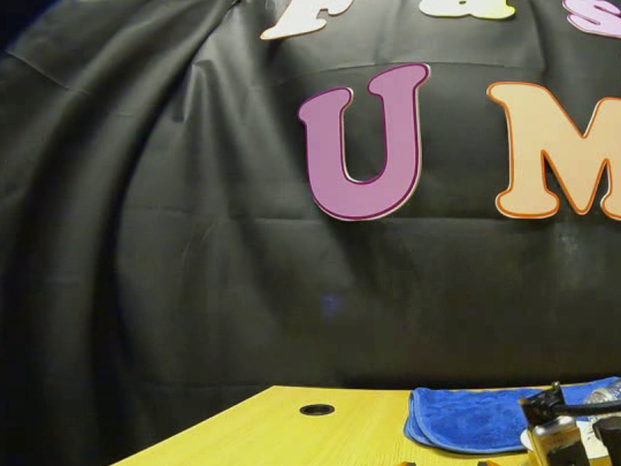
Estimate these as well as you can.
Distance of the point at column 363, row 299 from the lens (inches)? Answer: Around 24.6 inches.
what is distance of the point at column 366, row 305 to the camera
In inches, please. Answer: The camera is 24.4 inches from the point at column 366, row 305.
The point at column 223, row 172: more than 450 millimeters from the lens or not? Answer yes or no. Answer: Yes
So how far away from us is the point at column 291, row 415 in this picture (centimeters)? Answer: About 47.4 centimeters from the camera.
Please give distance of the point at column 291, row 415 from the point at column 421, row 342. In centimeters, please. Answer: Around 26.3 centimeters, point to point.
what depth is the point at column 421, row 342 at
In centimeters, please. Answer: Its depth is about 57.6 centimeters.
